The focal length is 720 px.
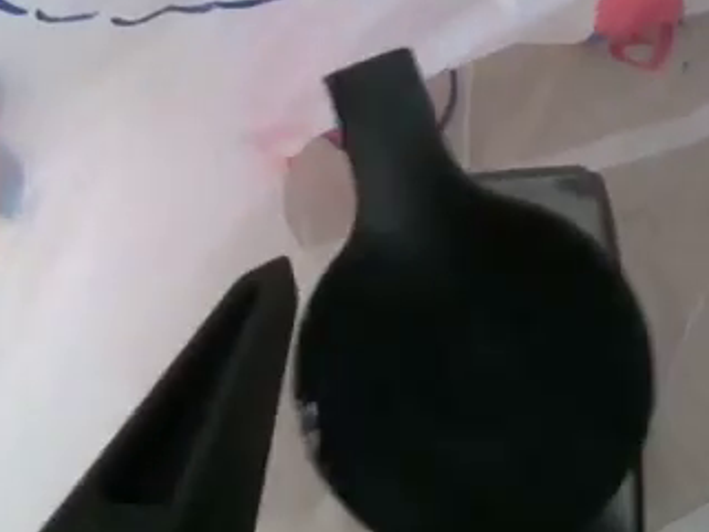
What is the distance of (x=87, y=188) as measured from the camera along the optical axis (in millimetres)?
133

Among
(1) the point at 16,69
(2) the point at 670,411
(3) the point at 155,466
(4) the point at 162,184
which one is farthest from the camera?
(2) the point at 670,411

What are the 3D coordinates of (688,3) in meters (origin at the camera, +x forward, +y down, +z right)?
(0.186, -0.071, 0.090)

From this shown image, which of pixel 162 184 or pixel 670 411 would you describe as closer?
pixel 162 184

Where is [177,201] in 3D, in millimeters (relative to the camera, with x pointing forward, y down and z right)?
(145, -12, -33)

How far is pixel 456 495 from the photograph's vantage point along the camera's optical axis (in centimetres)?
8.7

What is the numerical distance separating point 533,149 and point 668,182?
3.7 cm

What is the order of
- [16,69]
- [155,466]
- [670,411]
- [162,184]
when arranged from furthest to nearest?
[670,411]
[162,184]
[16,69]
[155,466]

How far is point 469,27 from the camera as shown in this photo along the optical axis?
126 millimetres

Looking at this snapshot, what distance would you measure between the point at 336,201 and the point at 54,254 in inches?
2.69

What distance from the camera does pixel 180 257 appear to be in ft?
0.505

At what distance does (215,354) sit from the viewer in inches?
4.08

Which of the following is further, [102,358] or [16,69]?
[102,358]

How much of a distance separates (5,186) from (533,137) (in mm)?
126

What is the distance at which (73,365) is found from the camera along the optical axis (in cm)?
14.9

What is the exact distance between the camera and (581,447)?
8.3cm

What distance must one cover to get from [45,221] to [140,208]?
16 mm

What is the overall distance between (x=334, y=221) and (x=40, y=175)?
73mm

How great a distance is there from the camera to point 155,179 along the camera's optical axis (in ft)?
0.456

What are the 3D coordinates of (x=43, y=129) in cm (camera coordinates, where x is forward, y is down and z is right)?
(12.2, -2.1, -4.7)

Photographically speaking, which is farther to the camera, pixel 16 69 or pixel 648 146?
pixel 648 146

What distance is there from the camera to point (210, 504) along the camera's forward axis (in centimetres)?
8.7

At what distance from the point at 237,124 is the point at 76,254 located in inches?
1.45
